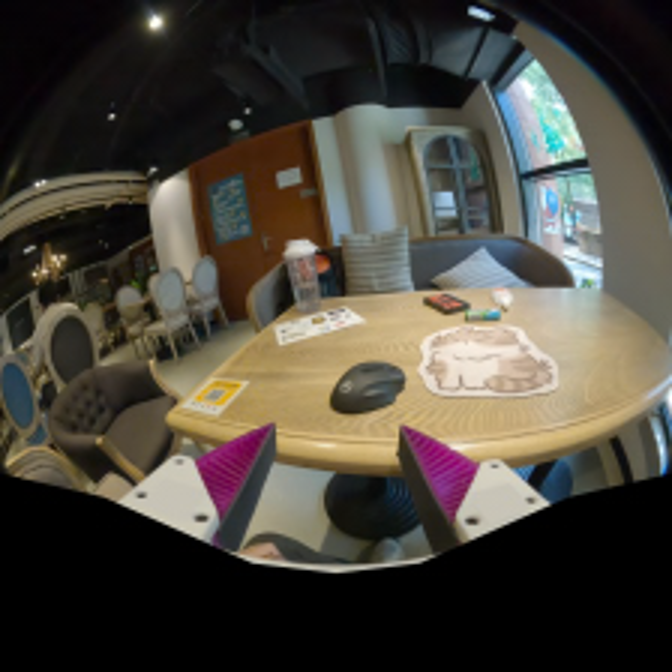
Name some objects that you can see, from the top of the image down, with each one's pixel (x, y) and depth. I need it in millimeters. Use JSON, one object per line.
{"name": "white paper sheet", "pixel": [289, 178], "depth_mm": 2786}
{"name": "clear plastic bottle", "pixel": [298, 253], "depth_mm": 728}
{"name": "gray sofa", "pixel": [430, 256], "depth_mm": 1576}
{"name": "striped cushion", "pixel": [373, 262], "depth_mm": 1593}
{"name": "striped cushion", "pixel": [481, 271], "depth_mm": 1370}
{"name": "white upholstered chair", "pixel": [205, 277], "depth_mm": 2993}
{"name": "white upholstered chair", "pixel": [169, 292], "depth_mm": 2440}
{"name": "red and black box", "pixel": [448, 304], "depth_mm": 635}
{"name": "white upholstered chair", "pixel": [130, 307], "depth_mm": 2649}
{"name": "white paper sheet", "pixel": [319, 322], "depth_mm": 717}
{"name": "cat-shaped mouse pad", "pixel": [457, 361], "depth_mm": 411}
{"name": "black computer mouse", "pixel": [367, 385], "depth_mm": 348}
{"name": "yellow card", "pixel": [214, 394], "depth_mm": 446}

